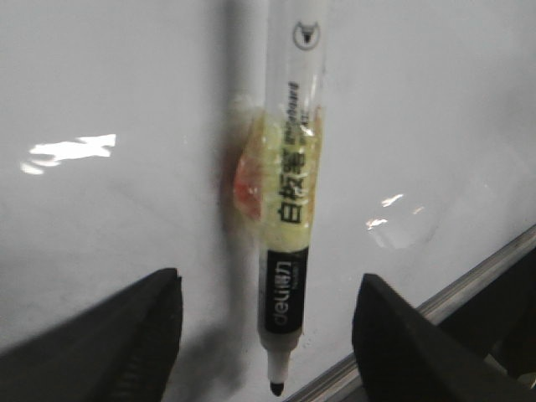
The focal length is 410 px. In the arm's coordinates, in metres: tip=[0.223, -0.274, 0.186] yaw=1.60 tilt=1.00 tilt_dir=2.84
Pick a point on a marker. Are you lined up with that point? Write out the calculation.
Marker: pixel (291, 138)
Spot straight below the gripper: (267, 301)
Gap right in the image: about -0.013 m, ignoring height (the point only appears right of the landing spot because of the viewpoint)
Gap up in the image: about 0.028 m
Image right, in the arm's axes = (cos(yaw), sin(yaw)) = (cos(1.60), sin(1.60)) = (-0.029, 1.000)
Image up, in the arm's axes = (-sin(yaw), cos(yaw)) = (-1.000, -0.029)
Move = gap right * image right + gap up * image up = -0.013 * (-0.029, 1.000) + 0.028 * (-1.000, -0.029) = (-0.028, -0.014) m
Goal = tip + move = (0.223, -0.274) + (-0.028, -0.014) = (0.195, -0.288) m
Length of the move = sqrt((-0.028)^2 + (-0.014)^2) = 0.031 m
Lined up (within 0.02 m)? 0.031 >= 0.02, so no
